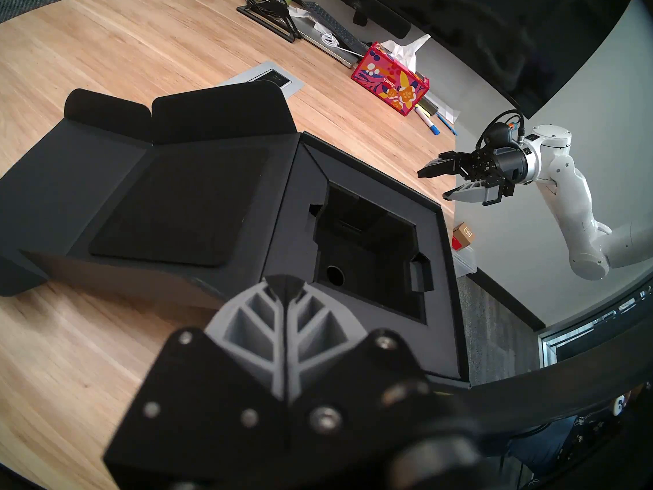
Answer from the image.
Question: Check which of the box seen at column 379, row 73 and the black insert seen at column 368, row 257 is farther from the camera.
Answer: box

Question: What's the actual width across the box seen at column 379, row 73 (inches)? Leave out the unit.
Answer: 4.7

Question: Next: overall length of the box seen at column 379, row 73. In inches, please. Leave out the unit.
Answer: 8.8

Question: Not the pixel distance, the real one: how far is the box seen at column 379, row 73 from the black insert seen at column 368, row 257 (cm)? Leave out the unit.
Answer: 71.4

